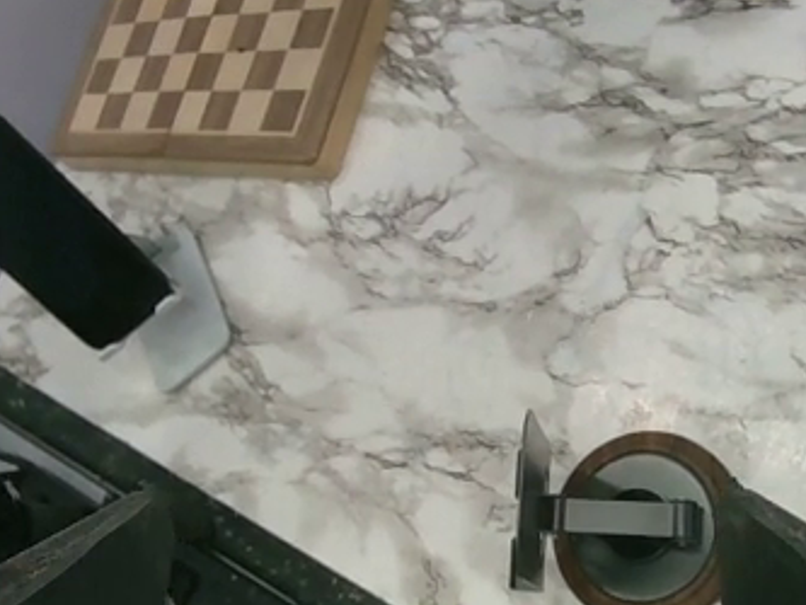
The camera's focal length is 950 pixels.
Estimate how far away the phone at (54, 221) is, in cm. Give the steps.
Real size ≈ 6.5 cm
Opposite edges: (8, 272), (82, 192)
Size in the image = √((82 - 8)² + (272 - 192)²) = 109 px
Depth = focal length · real size / size in the image = 950 · 6.5 / 109 = 56.7 cm
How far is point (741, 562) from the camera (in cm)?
13.3
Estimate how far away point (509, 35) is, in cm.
58.5
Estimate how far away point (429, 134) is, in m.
0.59
